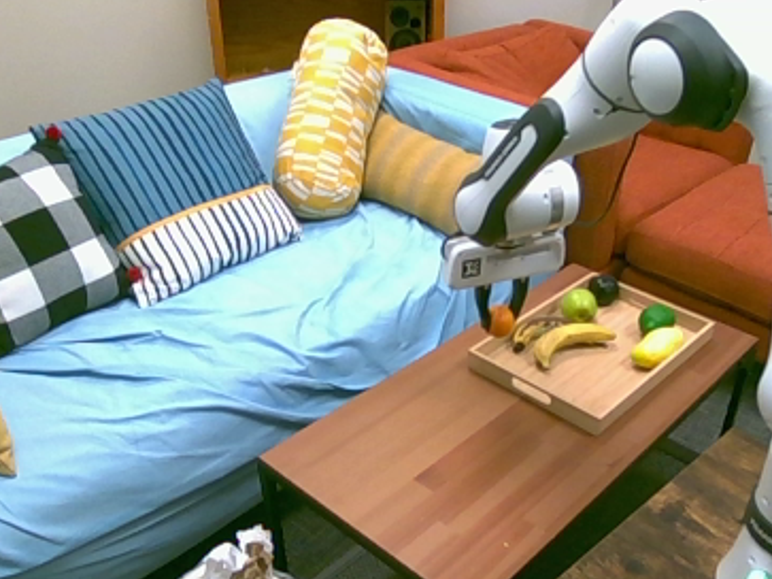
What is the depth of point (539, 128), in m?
0.987
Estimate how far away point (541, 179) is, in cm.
113.1
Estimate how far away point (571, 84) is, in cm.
96.4
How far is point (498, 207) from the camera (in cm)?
108.3
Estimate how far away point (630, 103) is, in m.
0.932
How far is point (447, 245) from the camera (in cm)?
127.5
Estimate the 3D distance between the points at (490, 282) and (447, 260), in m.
0.081
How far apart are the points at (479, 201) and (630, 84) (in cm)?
26.0
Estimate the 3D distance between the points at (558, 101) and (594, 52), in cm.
6.5
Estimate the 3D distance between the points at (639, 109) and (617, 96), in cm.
2.8
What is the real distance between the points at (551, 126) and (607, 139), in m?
0.068
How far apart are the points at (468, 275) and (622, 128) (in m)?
0.395
